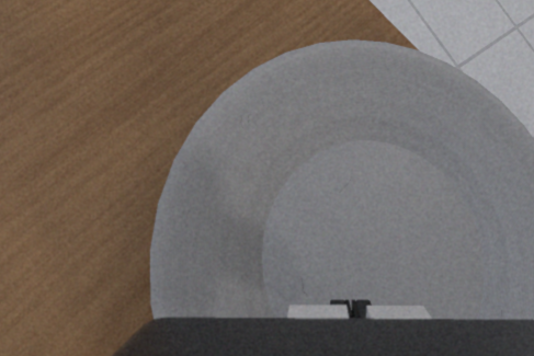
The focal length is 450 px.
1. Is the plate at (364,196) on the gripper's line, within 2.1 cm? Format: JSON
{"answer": false}
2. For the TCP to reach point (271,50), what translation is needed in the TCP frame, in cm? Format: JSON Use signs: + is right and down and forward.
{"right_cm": -2.8, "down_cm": -9.0, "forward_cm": 3.4}
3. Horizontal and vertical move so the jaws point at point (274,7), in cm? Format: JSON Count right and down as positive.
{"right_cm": -2.7, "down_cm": -10.9}
